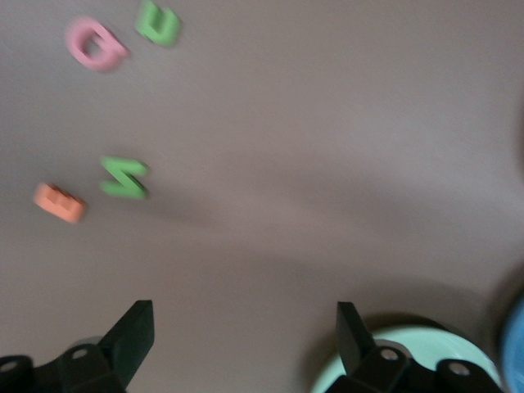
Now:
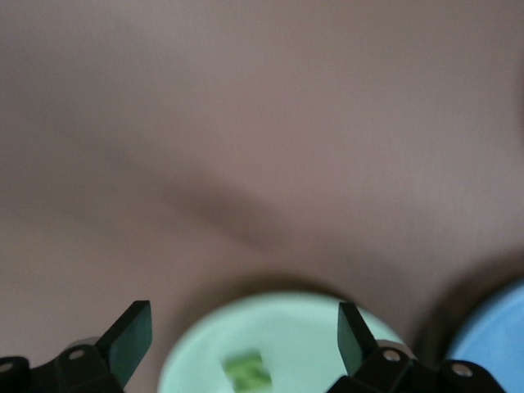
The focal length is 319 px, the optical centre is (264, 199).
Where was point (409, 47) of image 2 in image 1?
[434, 138]
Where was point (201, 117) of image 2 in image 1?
[294, 221]
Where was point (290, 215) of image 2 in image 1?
[370, 270]
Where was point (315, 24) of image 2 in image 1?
[365, 139]
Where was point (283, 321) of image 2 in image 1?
hidden
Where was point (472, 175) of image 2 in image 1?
[493, 211]
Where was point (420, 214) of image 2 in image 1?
[462, 245]
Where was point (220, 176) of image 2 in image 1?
[315, 257]
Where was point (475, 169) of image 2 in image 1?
[495, 206]
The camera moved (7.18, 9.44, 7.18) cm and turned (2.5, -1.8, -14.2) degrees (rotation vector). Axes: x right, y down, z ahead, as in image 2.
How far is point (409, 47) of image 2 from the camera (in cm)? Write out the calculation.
In image 1: (434, 138)
Lens distortion: small
Without the rotation = (434, 138) rotated by (-2.5, 1.8, 14.2) degrees = (454, 196)
Disparity in y = 196 - 47 = 149 px
Pixels from centre = 196 - 199 = -3 px
Depth = (focal length × move down - pixels from centre × move ahead) / disparity = (319 × 9.44 - (-3) × 7.18) / 149 = (3011.36 - (-21.54)) / 149 = 3032.9 / 149 = 20.4 cm
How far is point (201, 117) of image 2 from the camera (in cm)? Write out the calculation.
In image 1: (294, 221)
Lens distortion: small
Without the rotation = (294, 221) rotated by (-2.5, 1.8, 14.2) degrees = (296, 243)
Disparity in y = 243 - 117 = 126 px
Pixels from centre = 243 - 199 = 44 px
Depth = (focal length × move down - pixels from centre × move ahead) / disparity = (319 × 9.44 - 44 × 7.18) / 126 = (3011.36 - 315.92) / 126 = 2695.44 / 126 = 21.4 cm
